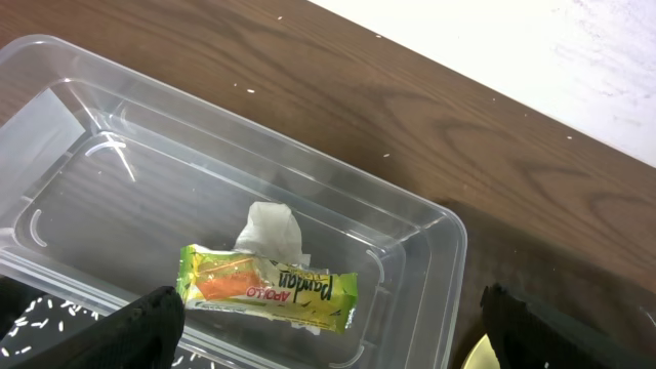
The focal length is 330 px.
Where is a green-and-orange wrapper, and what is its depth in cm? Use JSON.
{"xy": [231, 281], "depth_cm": 24.2}
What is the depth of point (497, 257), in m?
0.339
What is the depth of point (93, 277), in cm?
25.4
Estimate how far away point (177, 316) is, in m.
0.094
